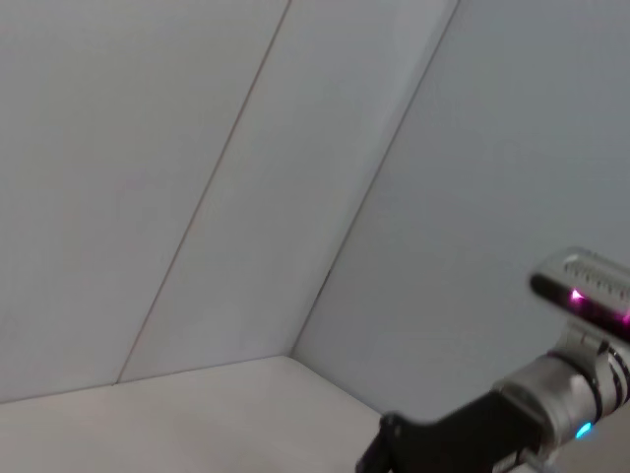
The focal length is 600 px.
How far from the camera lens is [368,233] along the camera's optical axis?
901 millimetres

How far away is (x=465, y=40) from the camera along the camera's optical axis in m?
0.86

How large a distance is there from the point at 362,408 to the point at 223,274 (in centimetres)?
33.6

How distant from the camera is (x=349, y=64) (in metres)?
0.69

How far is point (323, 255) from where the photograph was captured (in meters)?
0.88

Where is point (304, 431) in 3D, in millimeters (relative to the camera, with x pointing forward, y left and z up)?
(695, 5, -221)

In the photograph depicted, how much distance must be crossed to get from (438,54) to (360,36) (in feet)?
0.79

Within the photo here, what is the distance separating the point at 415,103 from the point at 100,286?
560 mm

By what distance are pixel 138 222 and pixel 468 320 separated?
50.5cm

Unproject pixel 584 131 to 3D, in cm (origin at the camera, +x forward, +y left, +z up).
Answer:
(79.1, -36.0, 14.1)

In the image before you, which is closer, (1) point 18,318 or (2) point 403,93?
(1) point 18,318

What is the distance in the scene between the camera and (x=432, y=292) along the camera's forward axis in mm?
854

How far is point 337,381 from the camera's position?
90.7 cm

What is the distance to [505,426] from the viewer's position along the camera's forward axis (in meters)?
0.42

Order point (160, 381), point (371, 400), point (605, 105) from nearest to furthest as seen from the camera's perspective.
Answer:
point (160, 381) < point (605, 105) < point (371, 400)

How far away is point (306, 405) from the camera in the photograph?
77.8 centimetres

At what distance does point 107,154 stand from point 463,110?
56.5cm

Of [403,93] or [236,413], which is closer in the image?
[236,413]

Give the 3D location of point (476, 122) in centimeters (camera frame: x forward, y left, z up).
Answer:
(84.6, -23.6, 16.4)

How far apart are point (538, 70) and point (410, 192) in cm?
23.5

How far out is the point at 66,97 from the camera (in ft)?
1.28

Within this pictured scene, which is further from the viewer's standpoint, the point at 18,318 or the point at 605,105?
the point at 605,105

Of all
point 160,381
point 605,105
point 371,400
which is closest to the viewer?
point 160,381
